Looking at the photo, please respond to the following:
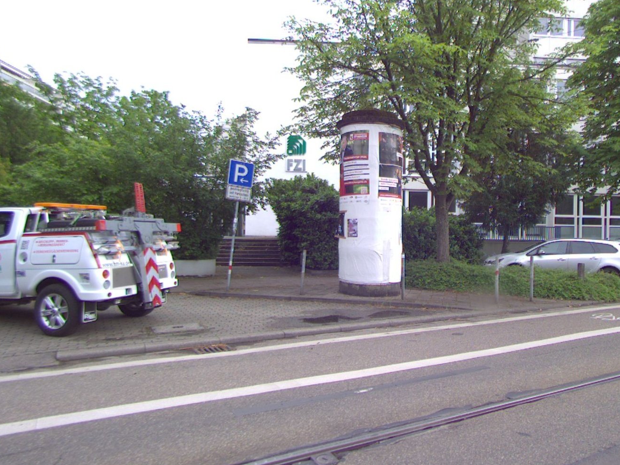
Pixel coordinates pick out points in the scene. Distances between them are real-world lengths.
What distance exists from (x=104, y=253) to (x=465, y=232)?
14.9 m

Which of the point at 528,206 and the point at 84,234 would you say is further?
the point at 528,206

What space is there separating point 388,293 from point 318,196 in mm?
6396

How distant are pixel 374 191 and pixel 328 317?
656 cm

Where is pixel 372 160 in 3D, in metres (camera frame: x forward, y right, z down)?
(10.62, 1.46, -1.61)

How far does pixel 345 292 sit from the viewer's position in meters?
10.8

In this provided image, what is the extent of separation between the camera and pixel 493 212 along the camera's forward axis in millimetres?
18310

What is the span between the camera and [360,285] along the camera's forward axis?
10744 millimetres

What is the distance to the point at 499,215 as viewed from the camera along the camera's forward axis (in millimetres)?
18908

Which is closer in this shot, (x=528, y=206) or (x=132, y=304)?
(x=132, y=304)

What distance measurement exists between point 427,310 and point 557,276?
16.2ft

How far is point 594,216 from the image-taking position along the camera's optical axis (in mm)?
31280

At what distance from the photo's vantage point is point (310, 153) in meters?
26.5

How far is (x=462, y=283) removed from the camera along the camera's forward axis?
11.9 m

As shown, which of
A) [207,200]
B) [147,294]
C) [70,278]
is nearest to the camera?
[70,278]

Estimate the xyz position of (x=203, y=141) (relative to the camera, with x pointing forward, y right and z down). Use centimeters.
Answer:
(1343, -292, -245)

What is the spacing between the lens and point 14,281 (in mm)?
7438

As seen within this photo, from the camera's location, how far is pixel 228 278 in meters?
13.3

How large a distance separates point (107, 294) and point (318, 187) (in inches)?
419

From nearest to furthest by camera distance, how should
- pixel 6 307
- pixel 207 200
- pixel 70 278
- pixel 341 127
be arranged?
pixel 70 278 → pixel 6 307 → pixel 341 127 → pixel 207 200

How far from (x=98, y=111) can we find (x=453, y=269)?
38344 mm

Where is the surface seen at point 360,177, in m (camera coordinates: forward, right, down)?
(10.67, 1.18, -1.22)

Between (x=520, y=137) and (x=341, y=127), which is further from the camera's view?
(x=520, y=137)
